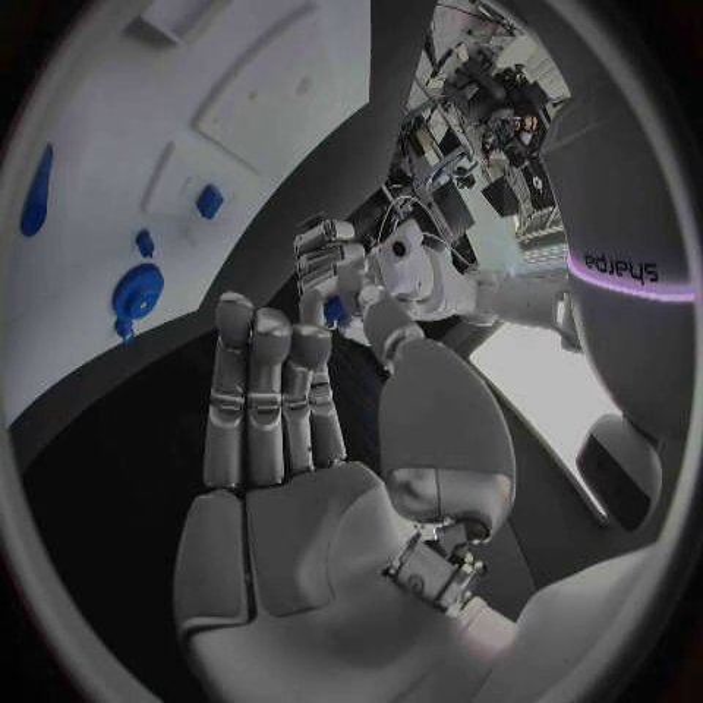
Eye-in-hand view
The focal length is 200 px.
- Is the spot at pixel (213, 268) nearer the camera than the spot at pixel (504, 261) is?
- Yes
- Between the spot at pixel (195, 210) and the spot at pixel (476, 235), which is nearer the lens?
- The spot at pixel (195, 210), by the look of it.
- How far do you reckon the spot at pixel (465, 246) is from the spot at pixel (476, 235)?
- Straight line: 32.8 centimeters.
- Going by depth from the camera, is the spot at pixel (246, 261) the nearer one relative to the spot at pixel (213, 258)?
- No
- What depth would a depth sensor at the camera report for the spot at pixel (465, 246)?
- Depth: 258.1 centimeters.
